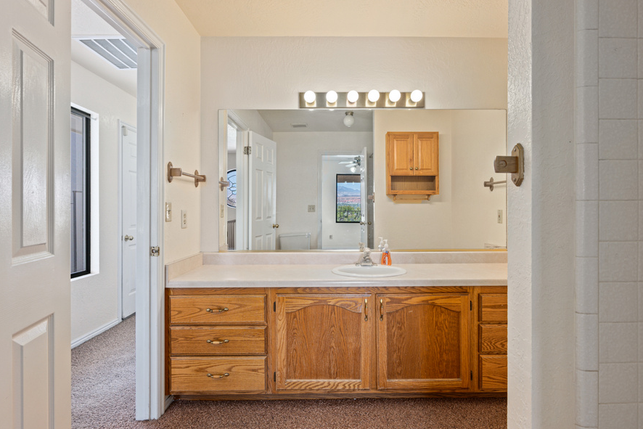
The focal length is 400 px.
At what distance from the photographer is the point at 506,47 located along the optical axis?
271cm

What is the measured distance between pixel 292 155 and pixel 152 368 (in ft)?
4.98

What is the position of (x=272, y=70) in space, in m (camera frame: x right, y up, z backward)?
(-0.33, 0.96, -2.70)

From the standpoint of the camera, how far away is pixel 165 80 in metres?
2.14

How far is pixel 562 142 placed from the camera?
88 centimetres

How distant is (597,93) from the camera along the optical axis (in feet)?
2.80

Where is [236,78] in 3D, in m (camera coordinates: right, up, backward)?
(-0.56, 0.91, -2.71)

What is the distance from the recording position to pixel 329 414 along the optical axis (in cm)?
211

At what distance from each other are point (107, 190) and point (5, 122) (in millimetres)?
3061

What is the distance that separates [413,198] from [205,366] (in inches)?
65.0

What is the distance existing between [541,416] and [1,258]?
47.6 inches

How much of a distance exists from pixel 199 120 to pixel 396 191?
1.40 metres

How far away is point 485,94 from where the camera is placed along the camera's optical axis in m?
2.71

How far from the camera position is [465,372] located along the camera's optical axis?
7.18ft

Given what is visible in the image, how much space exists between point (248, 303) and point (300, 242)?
0.69m

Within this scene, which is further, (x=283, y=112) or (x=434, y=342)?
(x=283, y=112)

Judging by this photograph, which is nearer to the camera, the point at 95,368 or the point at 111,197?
the point at 95,368

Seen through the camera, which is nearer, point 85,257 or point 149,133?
point 149,133

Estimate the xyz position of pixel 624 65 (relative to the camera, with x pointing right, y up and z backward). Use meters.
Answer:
(0.65, 0.32, -0.85)

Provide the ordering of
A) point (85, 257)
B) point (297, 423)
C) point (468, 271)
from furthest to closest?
point (85, 257) > point (468, 271) > point (297, 423)

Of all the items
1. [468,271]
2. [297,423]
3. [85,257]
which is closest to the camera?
[297,423]

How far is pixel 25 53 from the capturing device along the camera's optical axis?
940 mm

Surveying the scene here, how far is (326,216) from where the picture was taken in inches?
108
